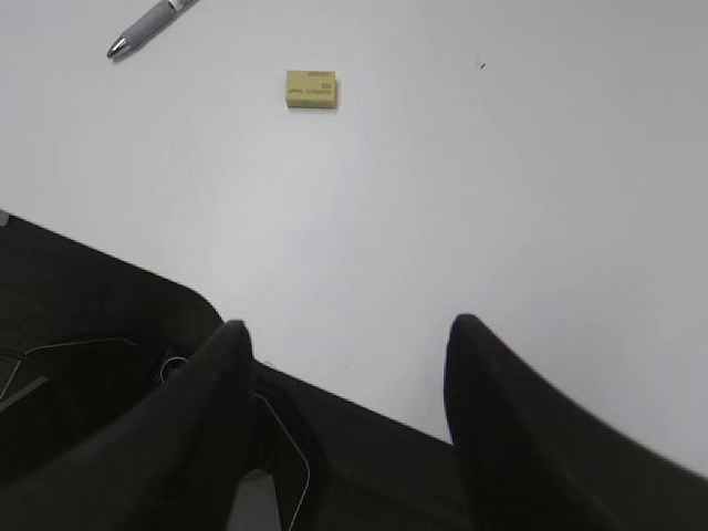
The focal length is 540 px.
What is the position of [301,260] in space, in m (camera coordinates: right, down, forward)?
(-0.034, 0.009, 0.332)

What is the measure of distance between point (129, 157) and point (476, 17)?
247mm

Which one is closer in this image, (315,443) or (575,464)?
(575,464)

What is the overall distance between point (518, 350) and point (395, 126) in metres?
0.159

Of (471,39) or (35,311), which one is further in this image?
(35,311)

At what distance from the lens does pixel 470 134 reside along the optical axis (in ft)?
1.154

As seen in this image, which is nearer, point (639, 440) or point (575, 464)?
point (575, 464)

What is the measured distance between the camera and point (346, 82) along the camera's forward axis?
1.179 ft

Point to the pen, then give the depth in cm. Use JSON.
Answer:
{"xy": [149, 27], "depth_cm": 36.3}

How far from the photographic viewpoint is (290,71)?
1.144 feet

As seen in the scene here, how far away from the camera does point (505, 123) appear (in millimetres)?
354

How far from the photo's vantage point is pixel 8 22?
36.7cm

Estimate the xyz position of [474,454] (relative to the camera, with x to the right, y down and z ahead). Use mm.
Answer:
(22, 39, 102)

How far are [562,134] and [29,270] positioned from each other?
102.9 cm

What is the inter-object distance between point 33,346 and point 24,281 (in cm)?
12.5

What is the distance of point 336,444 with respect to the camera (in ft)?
3.288

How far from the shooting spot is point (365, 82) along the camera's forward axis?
36.0 centimetres

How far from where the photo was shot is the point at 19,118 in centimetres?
35.1
